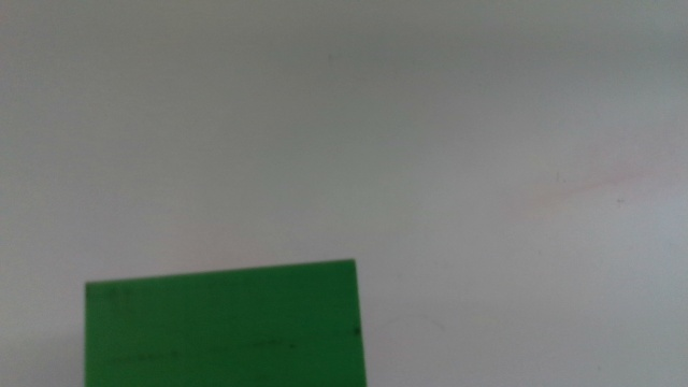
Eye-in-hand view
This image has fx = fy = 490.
(1) From the camera, how far is the white table at (430,141)?
[a] 11.5 inches
[b] 7.3 inches
Solution: [b] 7.3 inches
(2) From the camera, how far is the point at (543,92)?
[a] 7.2 inches
[b] 4.9 inches
Solution: [a] 7.2 inches
(3) From the camera, how far is the point at (324,184)?
[a] 7.3 inches
[b] 3.8 inches
Solution: [a] 7.3 inches
(4) From the camera, how far is the point at (376,201)?
[a] 2.7 inches
[b] 4.4 inches
[c] 7.2 inches
[d] 1.7 inches
Solution: [c] 7.2 inches
(5) From the camera, how far is the point at (29,102)?
[a] 19.8 inches
[b] 32.2 inches
[c] 12.1 inches
[d] 7.4 inches
Solution: [d] 7.4 inches
(6) From the camera, how far is the point at (101,145)?
[a] 14.9 inches
[b] 1.8 inches
[c] 7.4 inches
[d] 3.6 inches
Solution: [c] 7.4 inches
(7) Give me the direct distance from the white table at (430,141) to the point at (29,102).
[a] 11.4 inches
[b] 6.1 inches
Solution: [b] 6.1 inches
